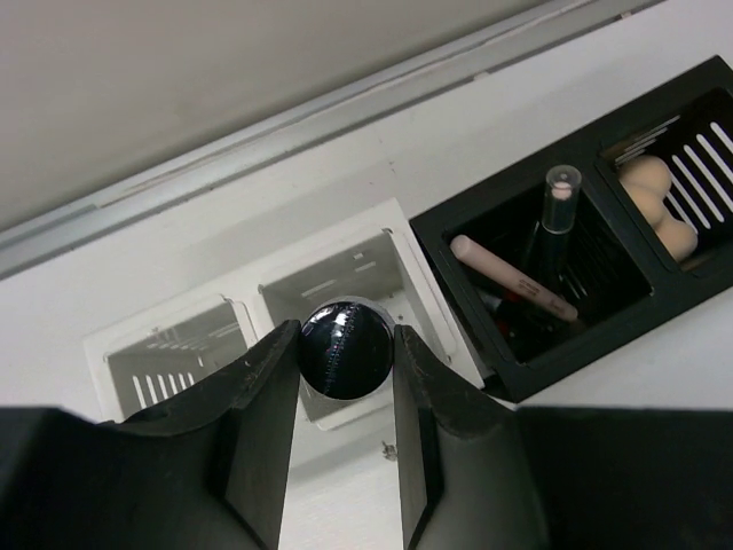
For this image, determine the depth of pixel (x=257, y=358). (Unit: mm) Roughly 108 mm from the viewpoint.
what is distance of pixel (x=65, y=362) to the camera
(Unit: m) 0.376 m or so.
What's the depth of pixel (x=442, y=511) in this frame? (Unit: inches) Looks like 2.5 in.
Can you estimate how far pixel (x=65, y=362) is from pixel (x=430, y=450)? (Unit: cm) Roughly 40.7 cm.
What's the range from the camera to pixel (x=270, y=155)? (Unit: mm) Depth: 402 mm.
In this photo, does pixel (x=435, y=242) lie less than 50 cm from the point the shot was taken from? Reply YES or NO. YES
